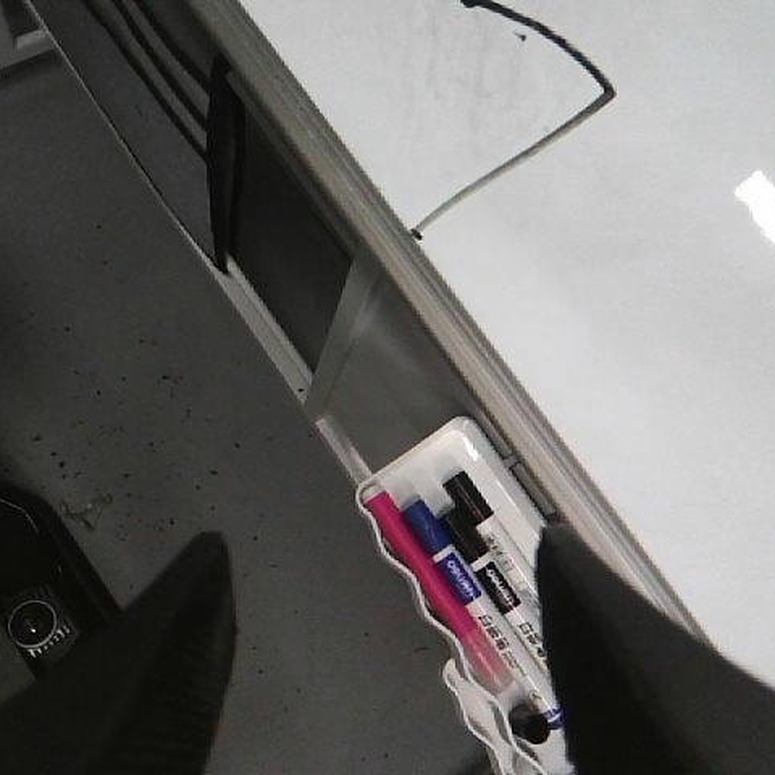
Q: What left-right and up-down translation of the end effector aligns it with the marker at (488, 666), leaving depth alone in inches? Leave out the unit. Use signs: + is left and up.
A: (-2.2, -9.3)
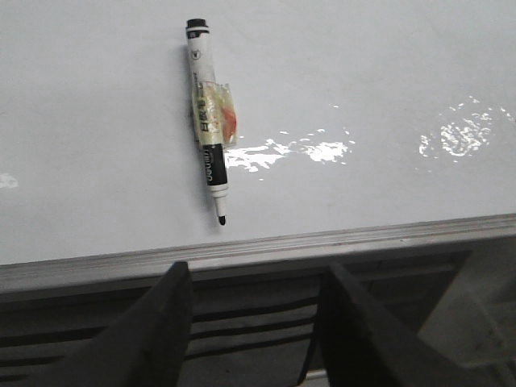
Q: What left-right and up-down translation of the end effector aligns it with the marker at (206, 112), leaving depth alone in inches? Leave out the unit. Use signs: + is left and up.
A: (+1.2, +0.8)
